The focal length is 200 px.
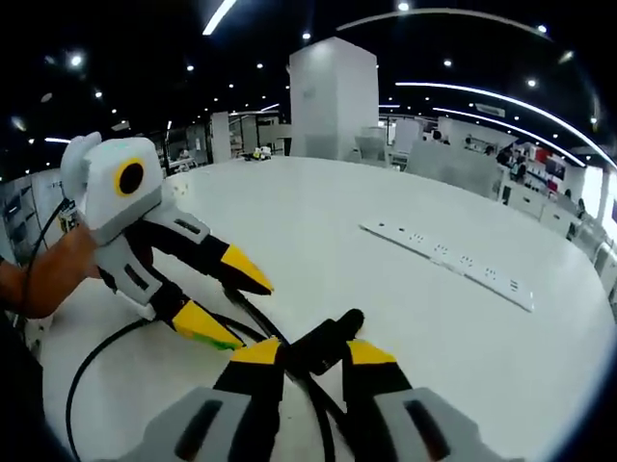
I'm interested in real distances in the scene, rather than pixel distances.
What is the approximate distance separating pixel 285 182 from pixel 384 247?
42.9cm

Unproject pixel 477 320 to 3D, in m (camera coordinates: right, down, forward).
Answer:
(0.164, 0.076, 0.138)

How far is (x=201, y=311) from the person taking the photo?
112 mm

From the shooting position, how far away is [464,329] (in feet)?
0.44

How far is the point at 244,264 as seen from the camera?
5.44 inches

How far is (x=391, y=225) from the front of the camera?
1.026ft

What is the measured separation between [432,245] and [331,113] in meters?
2.64

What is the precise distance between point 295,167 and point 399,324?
2.596ft

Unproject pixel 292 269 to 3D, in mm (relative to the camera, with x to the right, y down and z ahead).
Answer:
(-21, 29, 229)

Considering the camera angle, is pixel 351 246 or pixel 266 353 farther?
pixel 351 246

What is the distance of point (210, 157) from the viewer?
5561mm

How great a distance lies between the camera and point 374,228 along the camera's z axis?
30.4 centimetres

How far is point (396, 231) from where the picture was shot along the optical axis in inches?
11.63

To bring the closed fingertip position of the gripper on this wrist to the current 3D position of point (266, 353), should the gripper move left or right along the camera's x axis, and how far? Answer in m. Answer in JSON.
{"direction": "left", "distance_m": 0.033}

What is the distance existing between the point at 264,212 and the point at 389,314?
30.1 cm

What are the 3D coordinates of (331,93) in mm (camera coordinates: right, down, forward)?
(264, -1968, 2108)

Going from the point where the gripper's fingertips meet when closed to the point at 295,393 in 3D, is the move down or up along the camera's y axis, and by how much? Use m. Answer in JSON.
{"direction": "down", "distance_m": 0.045}

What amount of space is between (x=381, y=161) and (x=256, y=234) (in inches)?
92.24

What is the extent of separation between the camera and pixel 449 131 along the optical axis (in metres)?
4.17

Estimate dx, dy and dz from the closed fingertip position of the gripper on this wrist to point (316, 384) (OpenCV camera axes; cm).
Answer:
(-0.8, 3.9, -1.6)

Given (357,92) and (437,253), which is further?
(357,92)

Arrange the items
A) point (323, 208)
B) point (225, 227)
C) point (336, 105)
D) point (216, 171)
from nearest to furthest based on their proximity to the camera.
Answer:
1. point (225, 227)
2. point (323, 208)
3. point (216, 171)
4. point (336, 105)

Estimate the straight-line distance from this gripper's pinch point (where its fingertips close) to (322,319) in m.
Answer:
0.04

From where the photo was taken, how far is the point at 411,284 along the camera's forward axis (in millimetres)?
195

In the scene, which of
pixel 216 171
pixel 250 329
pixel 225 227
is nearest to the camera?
pixel 250 329

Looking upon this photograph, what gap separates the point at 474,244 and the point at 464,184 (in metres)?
0.60
